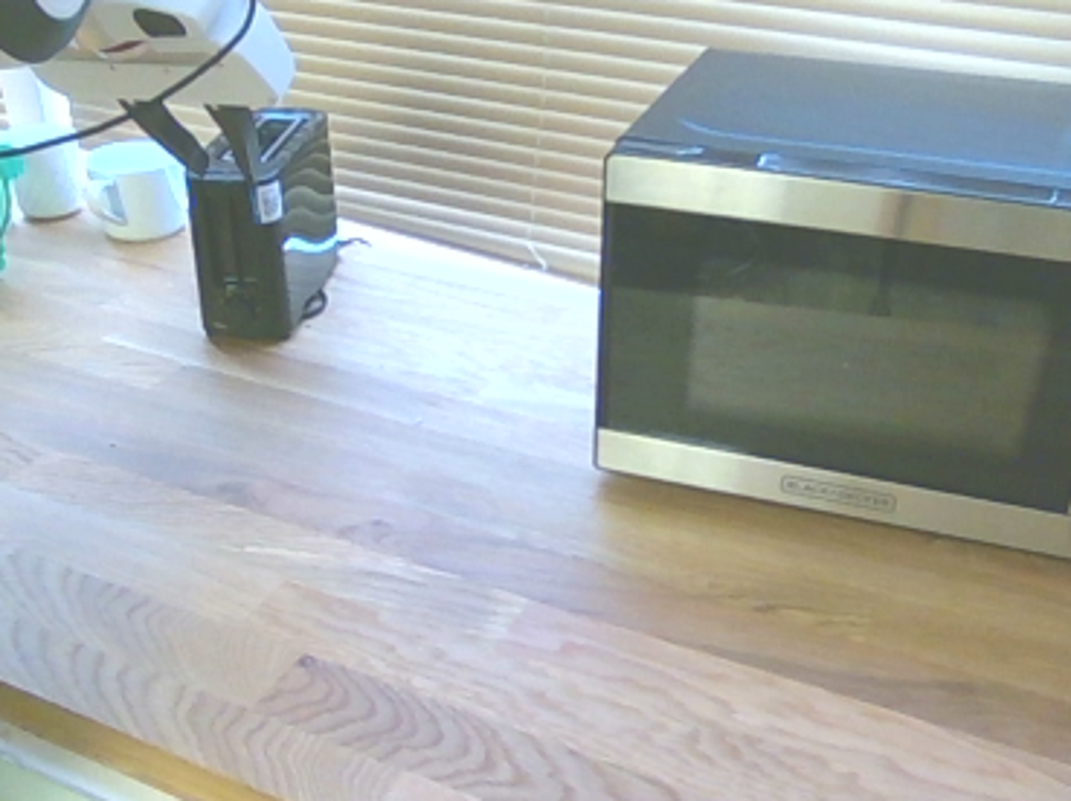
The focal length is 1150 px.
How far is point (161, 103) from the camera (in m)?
0.86
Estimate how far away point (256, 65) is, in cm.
75.1
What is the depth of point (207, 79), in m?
0.78
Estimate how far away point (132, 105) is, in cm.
84.6
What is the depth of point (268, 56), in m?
0.76
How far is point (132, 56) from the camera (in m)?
0.79
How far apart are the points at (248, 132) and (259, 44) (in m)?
0.10
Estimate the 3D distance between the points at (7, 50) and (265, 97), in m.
0.19
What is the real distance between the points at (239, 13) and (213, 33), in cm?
2.4
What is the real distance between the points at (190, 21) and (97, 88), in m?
0.15
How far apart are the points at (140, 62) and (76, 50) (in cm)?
5.1
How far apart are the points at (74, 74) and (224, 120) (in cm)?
10.8
